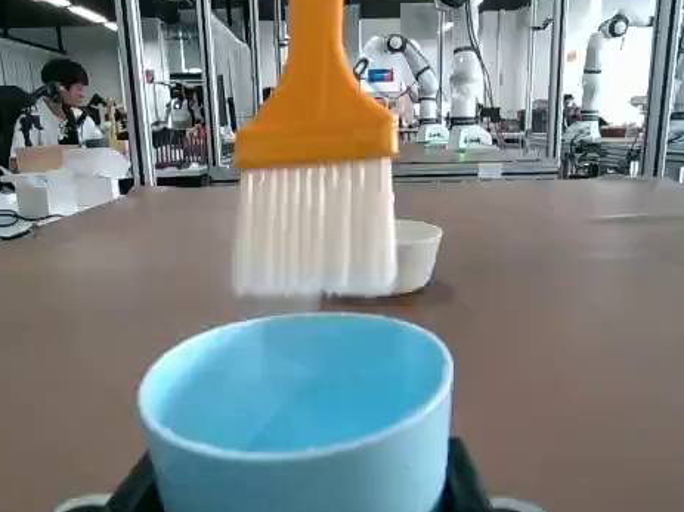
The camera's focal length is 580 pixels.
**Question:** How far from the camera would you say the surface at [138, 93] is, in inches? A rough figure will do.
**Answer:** 50

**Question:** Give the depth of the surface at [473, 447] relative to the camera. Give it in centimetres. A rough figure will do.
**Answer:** 25

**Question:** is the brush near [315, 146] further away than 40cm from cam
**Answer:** no

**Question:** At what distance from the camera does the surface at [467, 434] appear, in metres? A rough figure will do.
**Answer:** 0.26

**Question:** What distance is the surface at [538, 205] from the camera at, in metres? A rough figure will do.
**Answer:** 0.93

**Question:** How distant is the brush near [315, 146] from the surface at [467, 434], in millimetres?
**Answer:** 158

